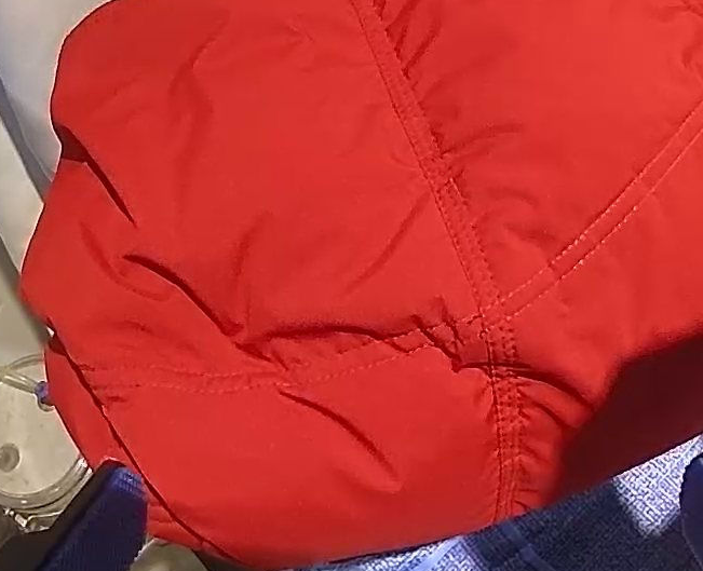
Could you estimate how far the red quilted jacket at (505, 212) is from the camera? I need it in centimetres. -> 20.3
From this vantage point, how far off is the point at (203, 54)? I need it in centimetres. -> 23.2
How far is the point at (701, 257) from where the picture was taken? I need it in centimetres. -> 20.5
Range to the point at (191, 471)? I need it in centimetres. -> 18.9
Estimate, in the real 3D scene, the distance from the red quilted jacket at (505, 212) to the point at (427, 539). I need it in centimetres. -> 11.4
